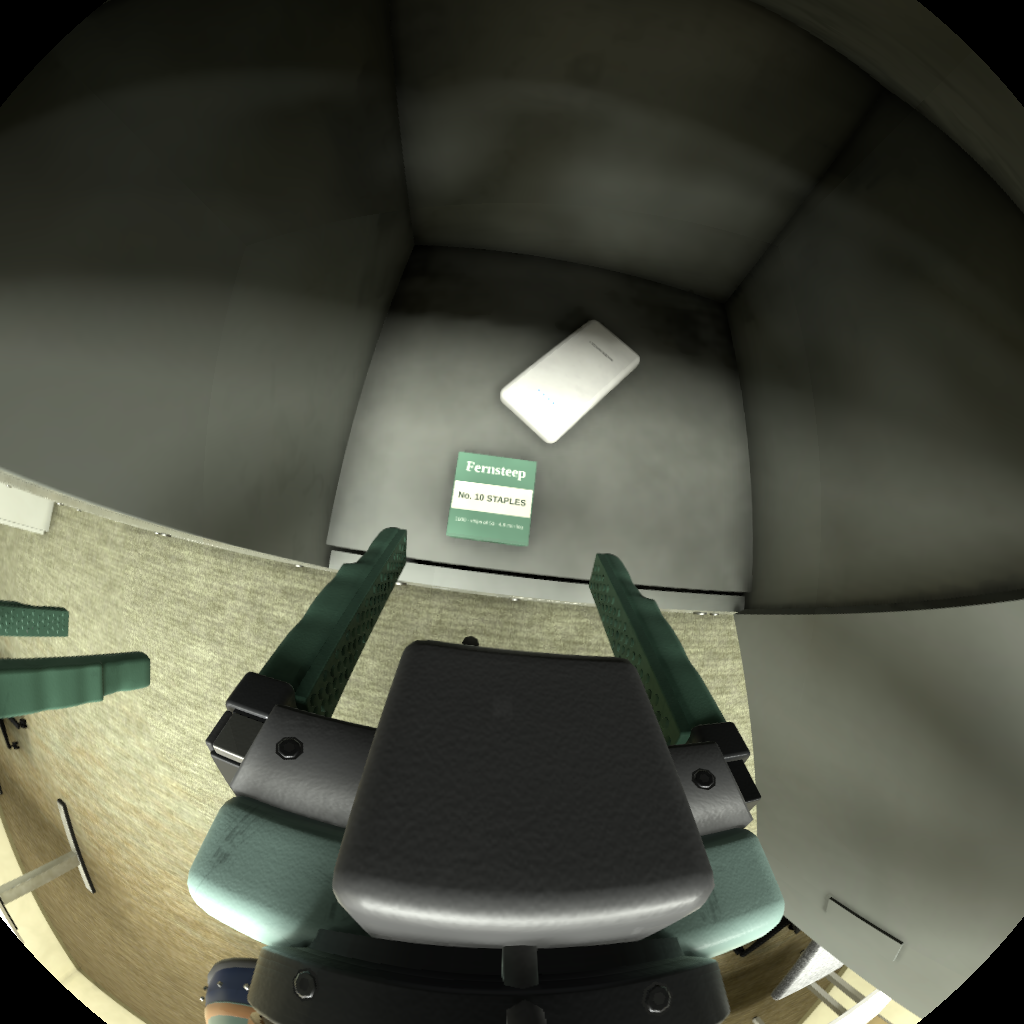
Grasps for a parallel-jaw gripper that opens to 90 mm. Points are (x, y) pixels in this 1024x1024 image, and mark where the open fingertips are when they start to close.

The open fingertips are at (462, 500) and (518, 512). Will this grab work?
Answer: No

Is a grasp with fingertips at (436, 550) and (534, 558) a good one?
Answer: No

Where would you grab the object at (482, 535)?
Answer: [[439, 494], [544, 507]]

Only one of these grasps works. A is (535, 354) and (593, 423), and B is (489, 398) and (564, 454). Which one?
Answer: A

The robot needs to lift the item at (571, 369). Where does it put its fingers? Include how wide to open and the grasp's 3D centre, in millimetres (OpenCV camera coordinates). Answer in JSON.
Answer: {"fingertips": [[539, 351], [607, 410]], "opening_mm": 89, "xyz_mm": [58, -127, 359]}

